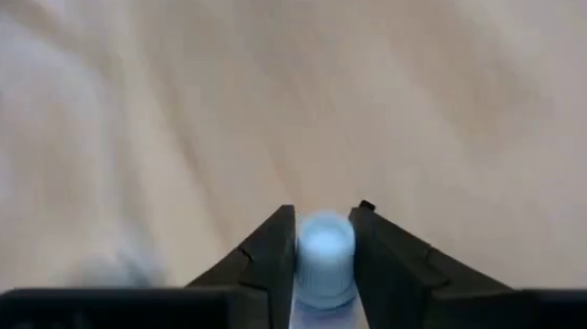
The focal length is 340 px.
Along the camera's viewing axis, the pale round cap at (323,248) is 8.9 cm out.
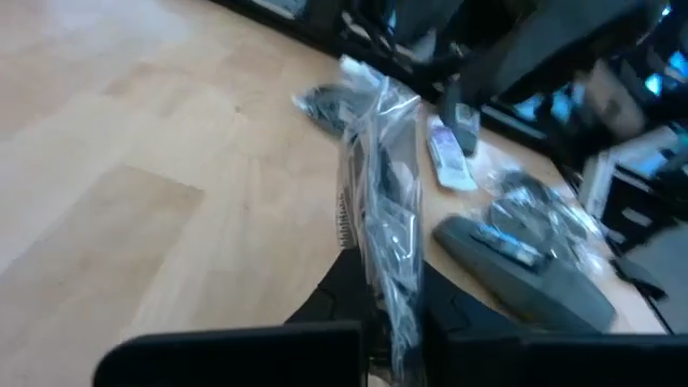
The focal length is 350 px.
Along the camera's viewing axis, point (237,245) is 17.7 cm out.
